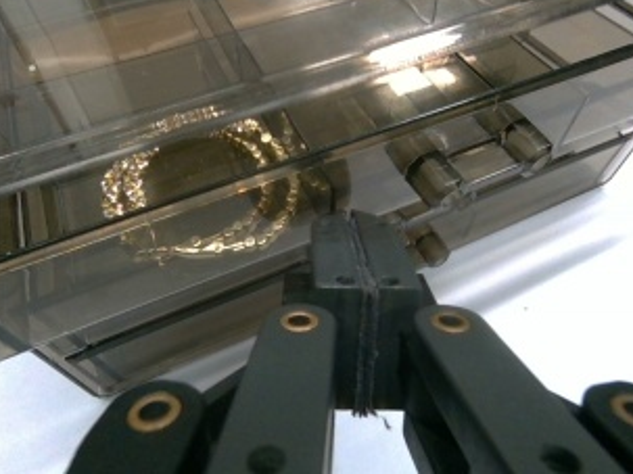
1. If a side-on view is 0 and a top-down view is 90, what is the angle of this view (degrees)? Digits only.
56
